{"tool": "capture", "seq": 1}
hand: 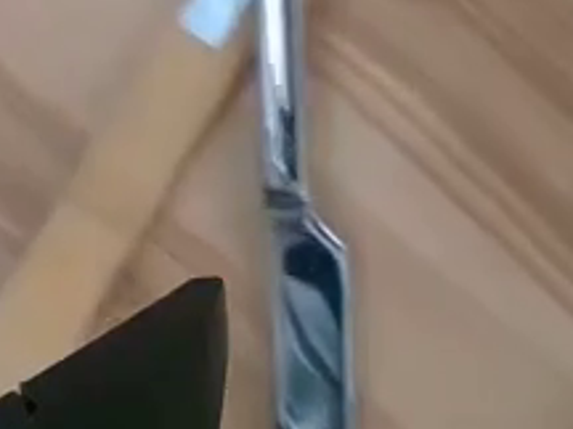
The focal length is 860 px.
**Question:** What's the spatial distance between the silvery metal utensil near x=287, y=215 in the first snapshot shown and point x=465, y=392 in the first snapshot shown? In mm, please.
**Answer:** 59 millimeters

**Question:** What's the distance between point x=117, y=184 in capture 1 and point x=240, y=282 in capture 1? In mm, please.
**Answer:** 39 millimeters

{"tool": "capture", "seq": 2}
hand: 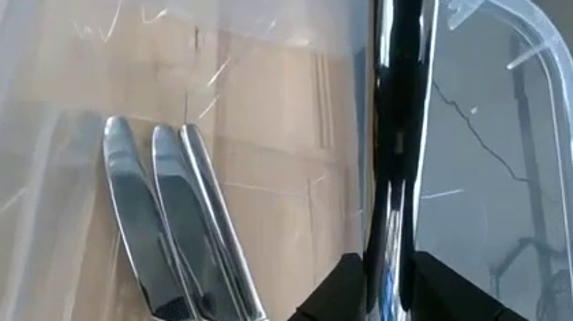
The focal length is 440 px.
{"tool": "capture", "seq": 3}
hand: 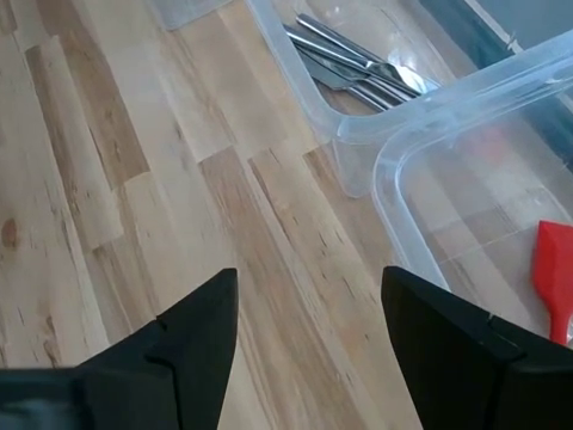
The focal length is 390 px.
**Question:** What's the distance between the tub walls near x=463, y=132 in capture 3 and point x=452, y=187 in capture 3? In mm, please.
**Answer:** 147 millimeters

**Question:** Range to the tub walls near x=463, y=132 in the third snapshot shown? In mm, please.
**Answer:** 193 millimeters

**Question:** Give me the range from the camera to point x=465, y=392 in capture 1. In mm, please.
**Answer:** 201 millimeters

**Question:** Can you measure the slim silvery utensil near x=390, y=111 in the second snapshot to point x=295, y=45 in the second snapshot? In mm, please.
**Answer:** 226 millimeters

